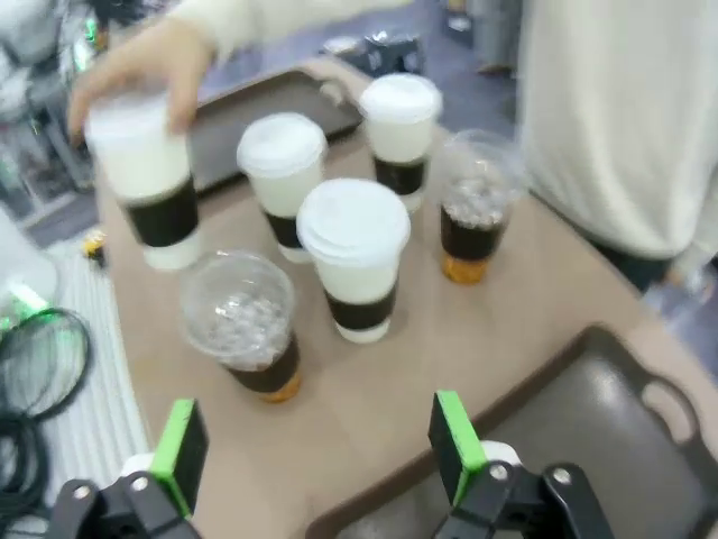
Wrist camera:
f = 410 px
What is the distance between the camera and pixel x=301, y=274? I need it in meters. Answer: 0.50 m.
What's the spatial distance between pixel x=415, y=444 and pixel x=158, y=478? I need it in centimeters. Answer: 32 cm.
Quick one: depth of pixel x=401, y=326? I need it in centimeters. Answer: 45 cm.
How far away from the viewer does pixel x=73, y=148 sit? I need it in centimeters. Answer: 194 cm.
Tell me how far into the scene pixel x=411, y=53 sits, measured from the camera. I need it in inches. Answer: 87 in.
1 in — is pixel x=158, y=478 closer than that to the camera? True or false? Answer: False.
